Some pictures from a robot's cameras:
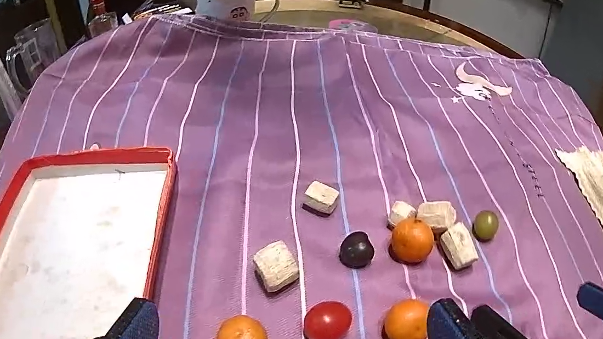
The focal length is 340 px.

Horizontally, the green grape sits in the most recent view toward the right.
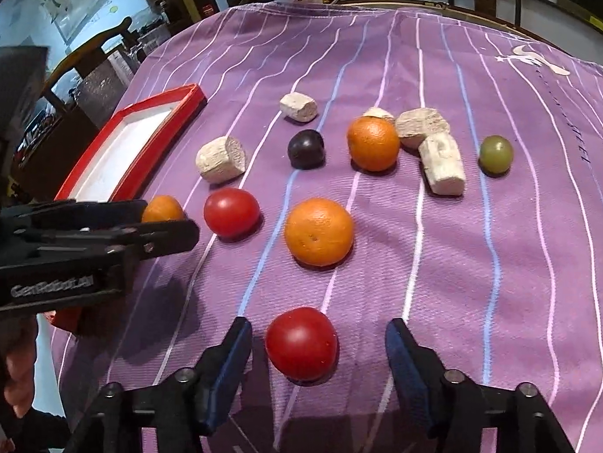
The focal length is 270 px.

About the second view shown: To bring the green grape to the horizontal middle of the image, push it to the left.
